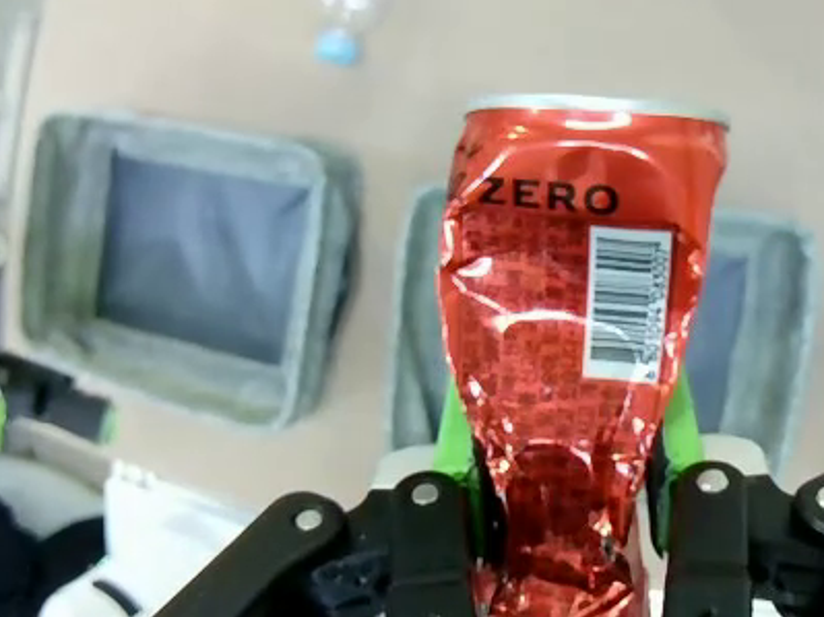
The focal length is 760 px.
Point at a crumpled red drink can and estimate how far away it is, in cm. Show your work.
Position in the image: (585, 358)
Edges: (448, 350), (672, 387)
Span in pixels = sqrt((672 - 448)^2 + (387 - 350)^2) = 227 px
True span ≈ 3.6 cm
Distance from the camera = focal length * true span / span in pixels = 760 * 3.6 / 227 = 12.1 cm
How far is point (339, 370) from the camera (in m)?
0.605
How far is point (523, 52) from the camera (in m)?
0.590
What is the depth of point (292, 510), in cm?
10.1
